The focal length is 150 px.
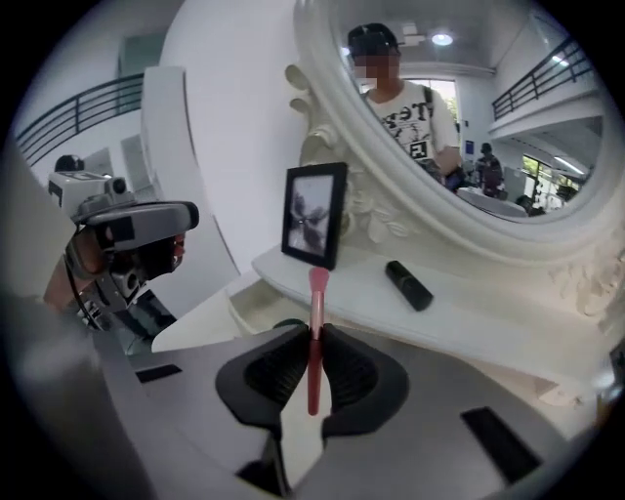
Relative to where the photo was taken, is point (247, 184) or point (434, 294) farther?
point (247, 184)

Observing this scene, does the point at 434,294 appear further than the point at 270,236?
No

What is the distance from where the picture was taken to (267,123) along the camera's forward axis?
11.33 inches

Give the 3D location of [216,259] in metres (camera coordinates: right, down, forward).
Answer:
(-0.727, 0.054, 0.966)

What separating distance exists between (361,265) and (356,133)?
187 millimetres

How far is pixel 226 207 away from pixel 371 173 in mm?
752

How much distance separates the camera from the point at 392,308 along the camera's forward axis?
0.498ft

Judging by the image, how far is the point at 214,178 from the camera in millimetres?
621

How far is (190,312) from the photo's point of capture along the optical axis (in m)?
0.283

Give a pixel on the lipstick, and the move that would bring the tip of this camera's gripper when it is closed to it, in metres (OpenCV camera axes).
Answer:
(409, 284), offset (0.118, -0.015, 0.048)

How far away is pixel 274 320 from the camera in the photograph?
10.06 inches

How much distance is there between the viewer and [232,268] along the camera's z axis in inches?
42.70

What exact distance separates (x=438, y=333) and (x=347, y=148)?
0.251 metres

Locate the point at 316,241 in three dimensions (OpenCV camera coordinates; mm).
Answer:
(2, -16, 228)

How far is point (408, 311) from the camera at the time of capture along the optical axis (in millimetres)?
144

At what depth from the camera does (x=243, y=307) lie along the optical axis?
25.3 cm

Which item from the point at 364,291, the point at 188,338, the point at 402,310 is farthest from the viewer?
the point at 188,338

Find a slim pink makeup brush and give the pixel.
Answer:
[315, 292]

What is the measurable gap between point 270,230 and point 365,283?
1.380 feet
